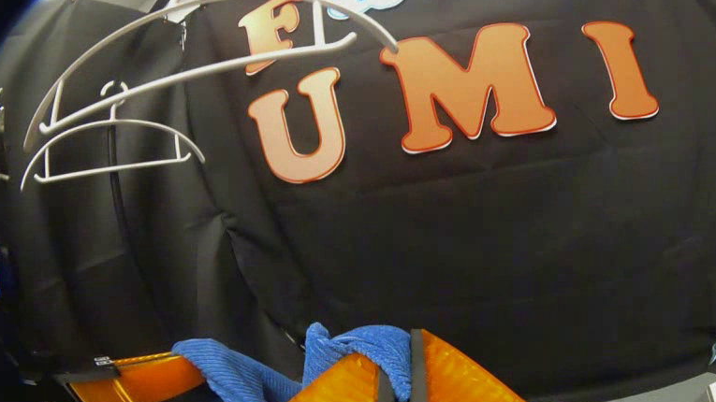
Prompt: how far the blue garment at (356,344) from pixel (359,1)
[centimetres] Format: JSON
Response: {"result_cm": 90.0}

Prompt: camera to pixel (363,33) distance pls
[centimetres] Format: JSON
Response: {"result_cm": 66.7}

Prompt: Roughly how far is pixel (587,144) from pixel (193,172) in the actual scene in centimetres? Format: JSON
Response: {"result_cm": 108.5}

